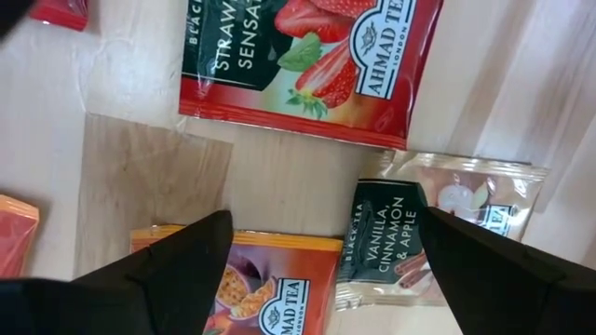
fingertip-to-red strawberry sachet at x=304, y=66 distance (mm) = 56
